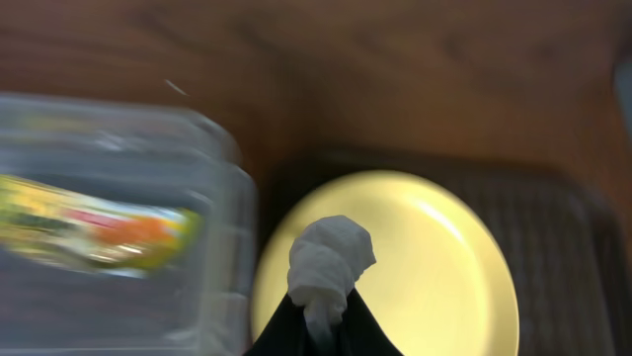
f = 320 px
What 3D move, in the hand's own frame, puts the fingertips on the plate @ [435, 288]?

right: 0.090 metres, down: 0.110 metres, forward: 0.112 metres

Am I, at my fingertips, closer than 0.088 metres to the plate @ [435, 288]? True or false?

false

